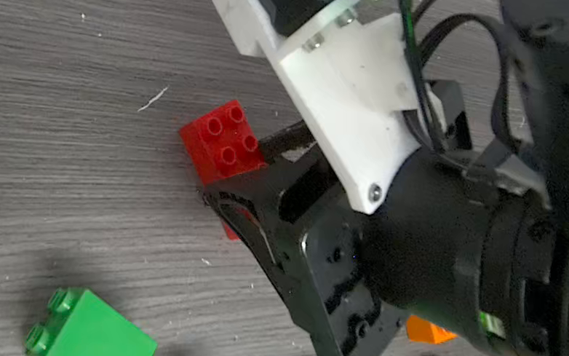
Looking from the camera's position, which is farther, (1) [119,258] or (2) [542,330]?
(1) [119,258]

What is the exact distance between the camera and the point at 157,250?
246 millimetres

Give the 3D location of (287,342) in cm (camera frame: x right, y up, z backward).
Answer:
(-0.2, -8.2, -28.8)

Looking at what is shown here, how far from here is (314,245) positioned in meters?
0.169

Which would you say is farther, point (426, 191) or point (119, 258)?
point (119, 258)

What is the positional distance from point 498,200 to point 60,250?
0.173 metres

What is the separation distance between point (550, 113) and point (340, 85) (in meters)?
0.072

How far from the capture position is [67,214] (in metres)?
0.220

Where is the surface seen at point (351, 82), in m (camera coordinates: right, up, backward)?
(0.021, 0.031, -0.175)

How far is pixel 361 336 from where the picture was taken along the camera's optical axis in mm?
195

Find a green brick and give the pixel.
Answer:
(92, 352)

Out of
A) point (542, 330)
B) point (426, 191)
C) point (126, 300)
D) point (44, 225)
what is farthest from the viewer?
point (126, 300)

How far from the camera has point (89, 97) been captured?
0.773ft

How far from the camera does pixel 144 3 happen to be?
266mm

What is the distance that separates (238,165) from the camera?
0.849 ft

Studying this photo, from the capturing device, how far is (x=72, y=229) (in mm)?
220

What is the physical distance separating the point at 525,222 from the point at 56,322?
0.543 ft

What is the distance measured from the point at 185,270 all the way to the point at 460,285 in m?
0.135
